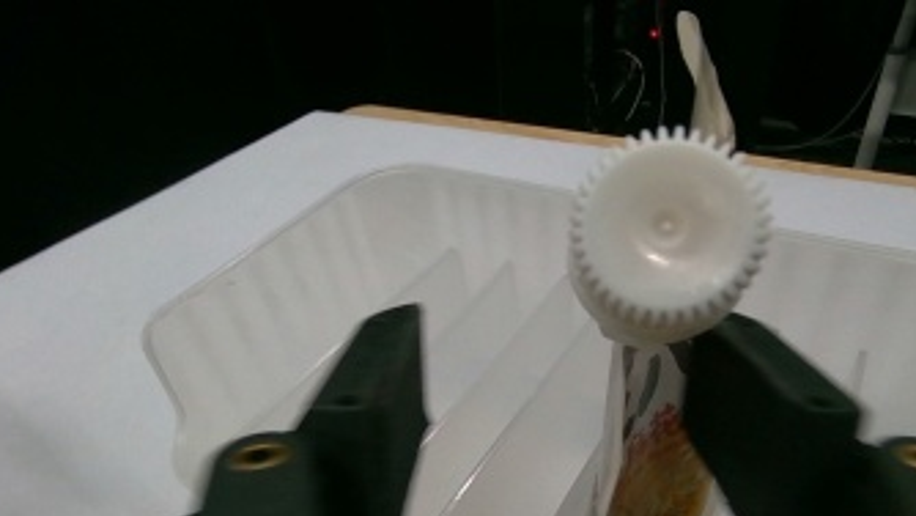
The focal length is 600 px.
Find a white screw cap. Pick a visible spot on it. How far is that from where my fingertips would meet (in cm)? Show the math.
Where the fingertips would meet: pixel (550, 363), depth ≈ 11.2 cm
White screw cap: pixel (673, 218), depth ≈ 9.7 cm
Forward = object depth - fingertip depth = 9.7 - 11.2 = -1.5 cm
Right of the fingertips ≈ 1.9 cm
Down from the fingertips ≈ -2.4 cm
Total distance = √(forward² + right² + down²) = √((-1.5)² + 1.9² + (-2.4)²) = 3.4 cm
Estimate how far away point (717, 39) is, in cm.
155.2
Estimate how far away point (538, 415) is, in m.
0.204
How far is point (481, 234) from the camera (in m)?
0.241
